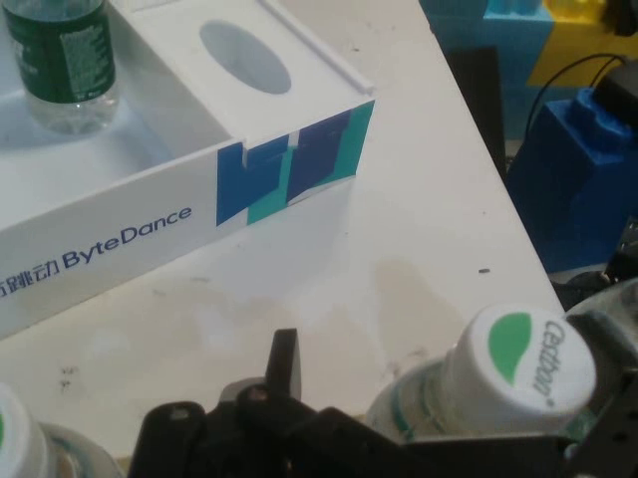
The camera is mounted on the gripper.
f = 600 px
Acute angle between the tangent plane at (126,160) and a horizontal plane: 1 deg
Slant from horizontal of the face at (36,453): 85 deg
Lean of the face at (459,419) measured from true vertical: 2 deg
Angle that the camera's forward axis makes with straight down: 41 deg
